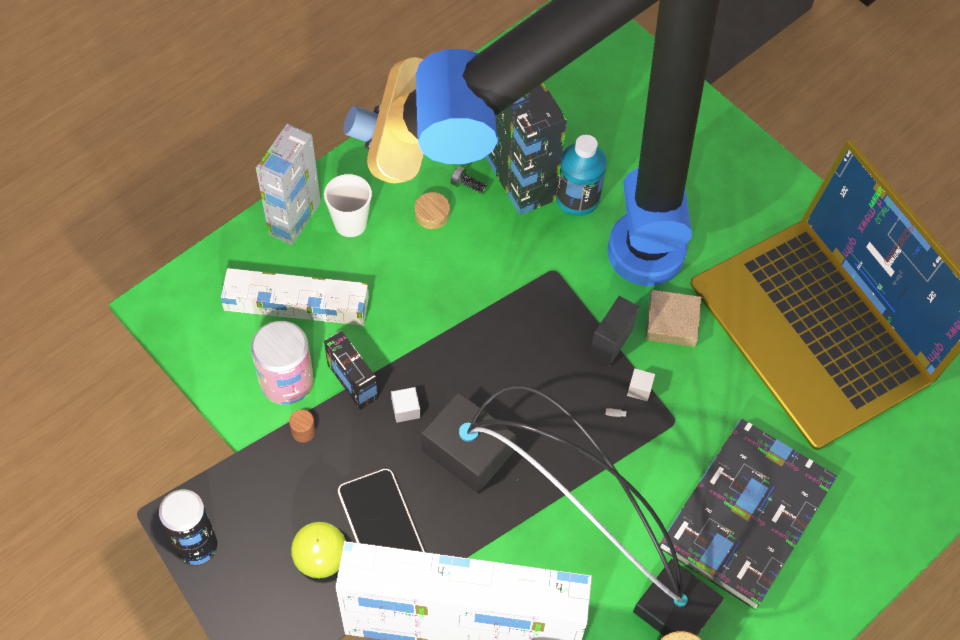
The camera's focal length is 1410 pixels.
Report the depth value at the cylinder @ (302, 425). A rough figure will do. 1.9 metres.
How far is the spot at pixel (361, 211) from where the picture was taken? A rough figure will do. 2.0 metres.
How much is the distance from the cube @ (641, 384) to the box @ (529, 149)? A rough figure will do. 0.4 metres.
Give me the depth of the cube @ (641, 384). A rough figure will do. 1.9 metres.
